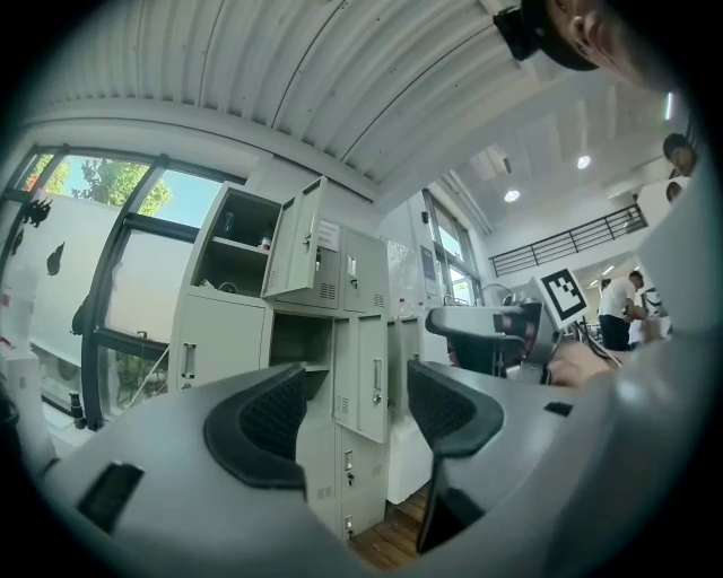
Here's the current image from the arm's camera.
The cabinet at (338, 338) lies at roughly 67.0 centimetres from the camera.
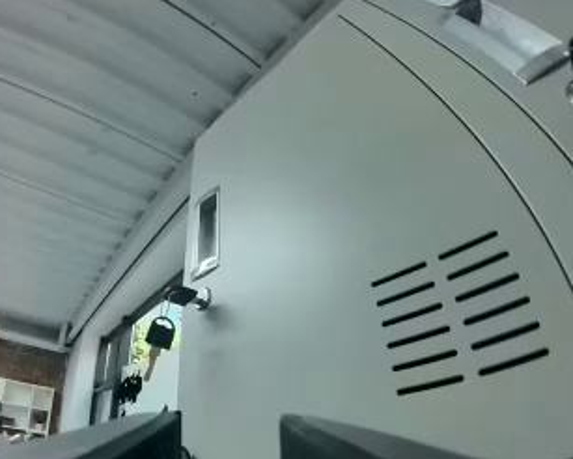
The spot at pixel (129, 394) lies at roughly 194.5 centimetres from the camera.
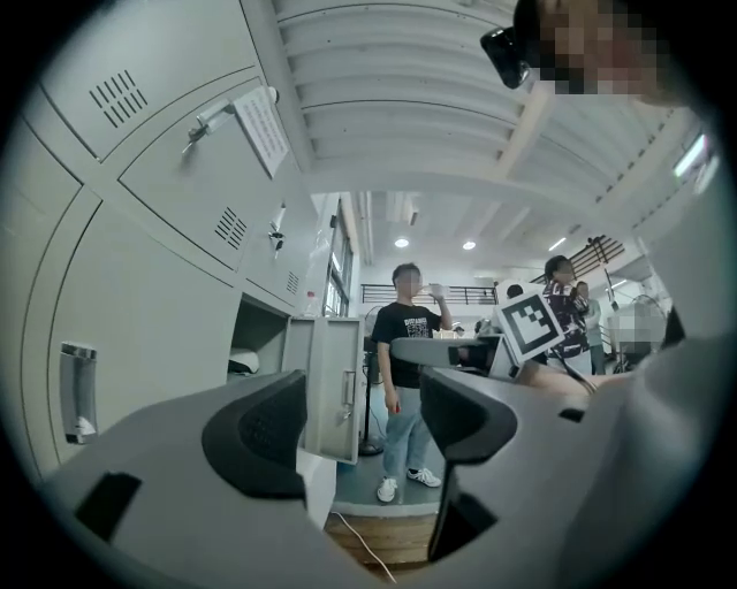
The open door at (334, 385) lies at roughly 44.4 centimetres from the camera.
